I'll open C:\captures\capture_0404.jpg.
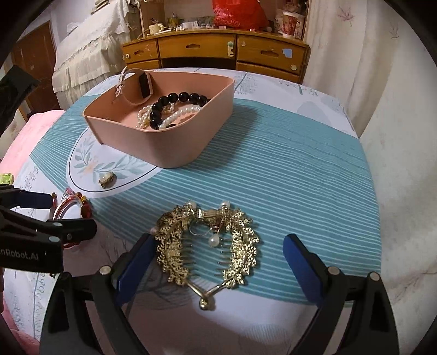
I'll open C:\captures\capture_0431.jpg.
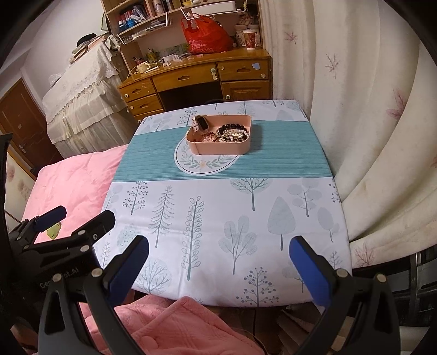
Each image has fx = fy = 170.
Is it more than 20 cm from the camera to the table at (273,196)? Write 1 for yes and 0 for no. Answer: 1
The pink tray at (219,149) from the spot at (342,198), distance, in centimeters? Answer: Approximately 34.1 cm.
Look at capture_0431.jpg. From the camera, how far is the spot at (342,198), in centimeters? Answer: The spot at (342,198) sits about 31.7 cm away.
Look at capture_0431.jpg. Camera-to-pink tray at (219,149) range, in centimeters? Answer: I'd estimate 43.4 cm.
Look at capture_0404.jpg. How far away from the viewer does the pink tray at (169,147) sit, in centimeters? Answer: Estimated at 13.0 cm.
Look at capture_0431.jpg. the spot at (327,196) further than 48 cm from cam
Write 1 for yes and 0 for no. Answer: 0
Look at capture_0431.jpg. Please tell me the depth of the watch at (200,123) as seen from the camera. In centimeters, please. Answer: Approximately 49.8 cm.
